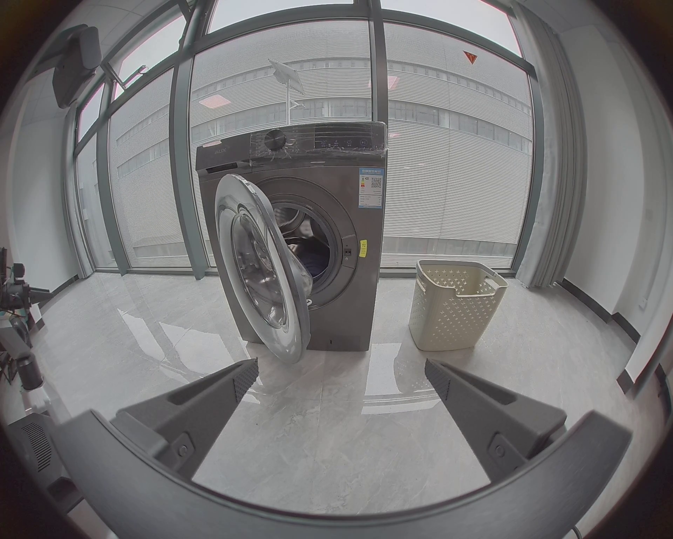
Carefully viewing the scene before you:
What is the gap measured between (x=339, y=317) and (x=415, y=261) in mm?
960

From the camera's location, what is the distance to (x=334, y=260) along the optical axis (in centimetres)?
56.7

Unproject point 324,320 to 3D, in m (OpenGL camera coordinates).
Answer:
(-0.048, -0.196, -0.671)

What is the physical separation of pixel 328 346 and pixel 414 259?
0.98 metres

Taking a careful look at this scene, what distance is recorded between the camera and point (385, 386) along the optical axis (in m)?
0.59

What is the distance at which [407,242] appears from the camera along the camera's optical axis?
1.28 m

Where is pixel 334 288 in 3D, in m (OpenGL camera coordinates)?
(-0.008, -0.065, -0.610)

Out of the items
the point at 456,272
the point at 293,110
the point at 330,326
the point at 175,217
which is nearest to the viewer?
the point at 330,326

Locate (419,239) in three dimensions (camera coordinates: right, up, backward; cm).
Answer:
(61.1, 21.9, -127.0)

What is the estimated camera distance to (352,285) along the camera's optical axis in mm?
596

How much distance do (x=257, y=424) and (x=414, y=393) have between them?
1.835 feet

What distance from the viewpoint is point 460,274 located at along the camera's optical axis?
31.57 inches

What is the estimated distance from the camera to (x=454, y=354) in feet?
2.28

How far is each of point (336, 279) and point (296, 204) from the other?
0.872 ft

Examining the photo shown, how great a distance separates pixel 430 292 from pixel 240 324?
31.05 inches

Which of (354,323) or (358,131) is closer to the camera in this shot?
(358,131)

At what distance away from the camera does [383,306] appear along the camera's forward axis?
104.7 cm

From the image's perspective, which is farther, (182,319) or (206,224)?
(182,319)

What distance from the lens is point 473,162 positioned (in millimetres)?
979

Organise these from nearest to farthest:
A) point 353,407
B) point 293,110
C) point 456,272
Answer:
point 353,407 → point 456,272 → point 293,110

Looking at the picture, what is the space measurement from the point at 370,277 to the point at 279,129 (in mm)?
510

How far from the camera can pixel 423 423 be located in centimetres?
44.7
